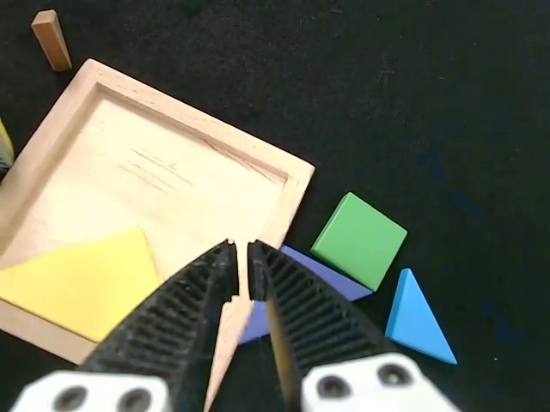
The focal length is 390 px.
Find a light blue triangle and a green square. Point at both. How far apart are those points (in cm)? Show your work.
Light blue triangle: at (413, 326), depth ≈ 18.2 cm
Green square: at (359, 240), depth ≈ 18.7 cm
Gap across the image ≈ 4.6 cm
Depth gap = 18.7 − 18.2 = 0.5 cm
Total distance = √(gap across the image² + depth gap²) = √(4.6² + 0.5²) = 4.6 cm
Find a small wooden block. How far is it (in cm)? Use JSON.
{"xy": [46, 27], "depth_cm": 16.6}
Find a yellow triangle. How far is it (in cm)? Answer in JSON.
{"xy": [82, 287], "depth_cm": 16.6}
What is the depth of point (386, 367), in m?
0.08
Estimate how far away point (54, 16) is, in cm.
17.0
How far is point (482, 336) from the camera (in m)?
0.19
